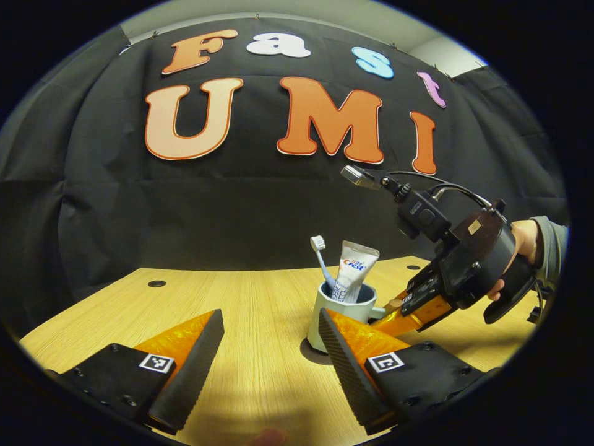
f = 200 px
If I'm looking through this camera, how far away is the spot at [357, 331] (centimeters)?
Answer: 10.9
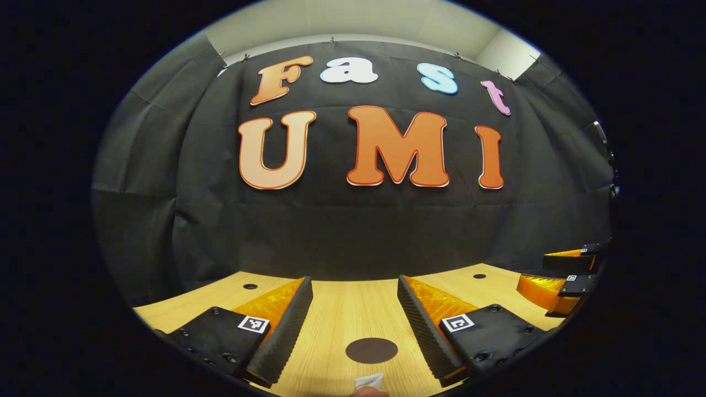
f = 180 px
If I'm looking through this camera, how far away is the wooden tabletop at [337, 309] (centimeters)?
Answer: 39.1
